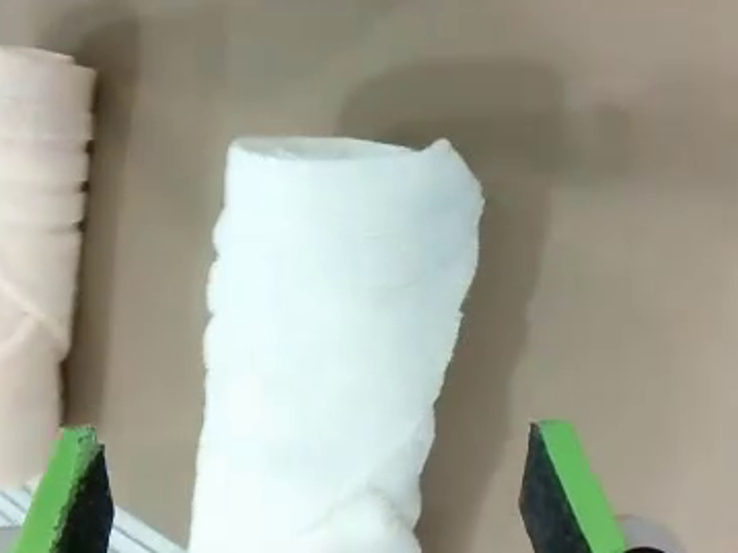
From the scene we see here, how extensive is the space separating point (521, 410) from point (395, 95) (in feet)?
0.406

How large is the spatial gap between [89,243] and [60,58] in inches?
3.65

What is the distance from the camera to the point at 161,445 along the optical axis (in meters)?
0.355

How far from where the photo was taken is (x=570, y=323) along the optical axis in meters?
0.253

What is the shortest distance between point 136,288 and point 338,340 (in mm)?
165

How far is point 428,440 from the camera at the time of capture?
23.8 centimetres

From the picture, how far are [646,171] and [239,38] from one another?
16.9cm

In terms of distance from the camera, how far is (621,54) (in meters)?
0.227

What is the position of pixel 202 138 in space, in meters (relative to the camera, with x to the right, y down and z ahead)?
(-0.071, -0.059, 0.309)

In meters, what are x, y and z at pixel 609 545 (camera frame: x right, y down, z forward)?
(0.036, 0.040, 0.104)

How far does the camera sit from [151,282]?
13.29 inches

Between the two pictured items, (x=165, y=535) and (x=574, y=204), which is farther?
(x=165, y=535)

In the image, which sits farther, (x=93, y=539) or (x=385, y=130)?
(x=385, y=130)

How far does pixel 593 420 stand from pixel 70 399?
10.78 inches

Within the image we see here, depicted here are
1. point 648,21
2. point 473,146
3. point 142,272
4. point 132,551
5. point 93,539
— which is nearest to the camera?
point 93,539

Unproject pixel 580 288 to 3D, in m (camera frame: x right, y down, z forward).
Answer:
(0.073, 0.004, 0.249)

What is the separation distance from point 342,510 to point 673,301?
0.128 meters

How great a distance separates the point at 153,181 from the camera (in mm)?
325

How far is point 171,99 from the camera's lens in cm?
31.3

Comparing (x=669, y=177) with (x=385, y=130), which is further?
(x=385, y=130)

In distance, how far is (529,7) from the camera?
0.238 metres

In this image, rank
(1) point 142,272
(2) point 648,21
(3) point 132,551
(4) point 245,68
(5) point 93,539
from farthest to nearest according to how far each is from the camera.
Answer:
(3) point 132,551
(1) point 142,272
(4) point 245,68
(2) point 648,21
(5) point 93,539

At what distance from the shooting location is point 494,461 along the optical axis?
0.276 m
